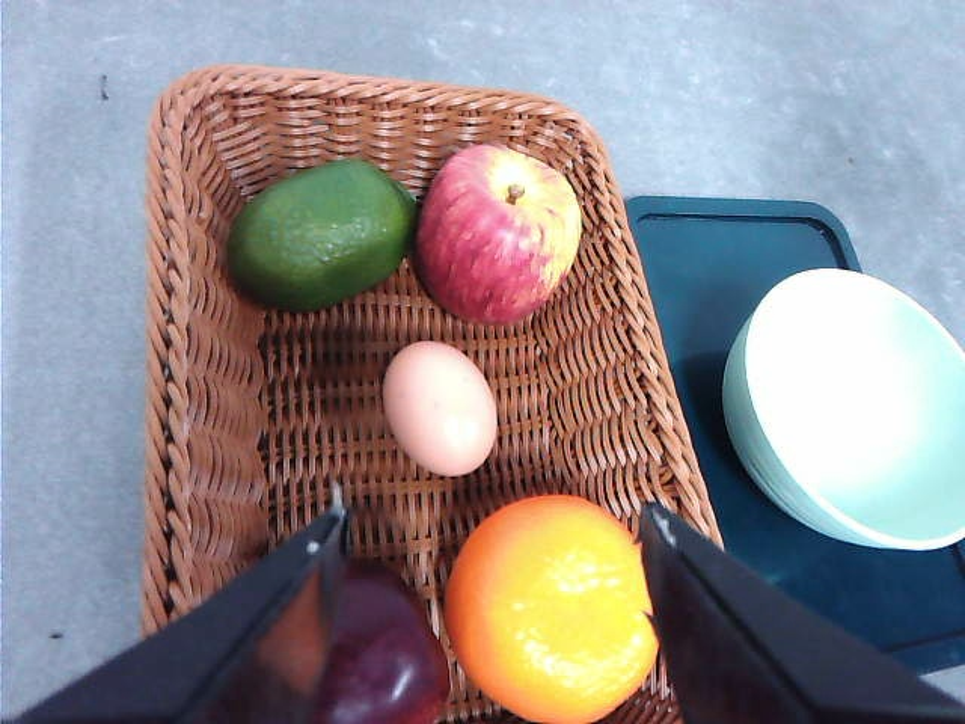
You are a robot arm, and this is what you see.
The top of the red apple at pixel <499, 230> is 8 cm above the tabletop.
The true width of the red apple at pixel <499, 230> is 7 cm.
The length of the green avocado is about 8 cm.
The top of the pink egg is 5 cm above the tabletop.
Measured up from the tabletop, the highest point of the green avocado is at 7 cm.
